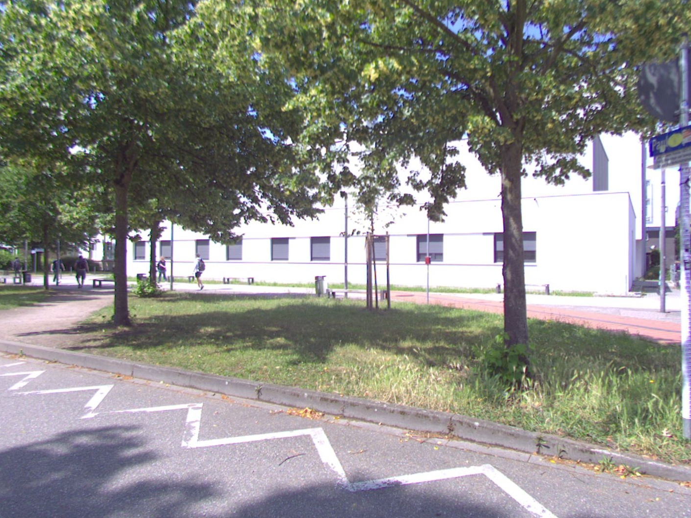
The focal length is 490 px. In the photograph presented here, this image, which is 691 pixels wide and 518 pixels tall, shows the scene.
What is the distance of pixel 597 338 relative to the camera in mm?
8139

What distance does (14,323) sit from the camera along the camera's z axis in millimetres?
10936

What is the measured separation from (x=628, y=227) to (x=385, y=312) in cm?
1446

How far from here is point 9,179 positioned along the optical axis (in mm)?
19743

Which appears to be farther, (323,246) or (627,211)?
(323,246)

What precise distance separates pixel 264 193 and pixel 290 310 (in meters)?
4.12

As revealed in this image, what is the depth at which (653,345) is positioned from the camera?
7684 millimetres

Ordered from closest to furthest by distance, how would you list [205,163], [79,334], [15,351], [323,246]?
[15,351]
[79,334]
[205,163]
[323,246]

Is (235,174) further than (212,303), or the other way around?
(212,303)

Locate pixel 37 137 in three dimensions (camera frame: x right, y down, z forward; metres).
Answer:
(-4.79, -1.84, 7.65)

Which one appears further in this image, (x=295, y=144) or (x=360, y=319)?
(x=360, y=319)

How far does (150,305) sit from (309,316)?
20.4 feet

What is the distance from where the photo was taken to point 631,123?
556 centimetres

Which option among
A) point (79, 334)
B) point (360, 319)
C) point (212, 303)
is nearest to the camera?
point (79, 334)

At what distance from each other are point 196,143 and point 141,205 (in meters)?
2.23

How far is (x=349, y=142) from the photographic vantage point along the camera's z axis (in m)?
6.73

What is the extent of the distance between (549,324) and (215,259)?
28.0 m

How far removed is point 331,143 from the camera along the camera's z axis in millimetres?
7579

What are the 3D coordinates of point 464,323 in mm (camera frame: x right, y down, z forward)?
(2562, 1341, 10554)

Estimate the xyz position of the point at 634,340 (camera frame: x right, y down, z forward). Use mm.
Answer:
(4816, 1322, 8097)

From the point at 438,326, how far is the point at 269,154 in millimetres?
4717

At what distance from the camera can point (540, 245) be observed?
2308 cm

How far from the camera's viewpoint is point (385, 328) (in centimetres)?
965
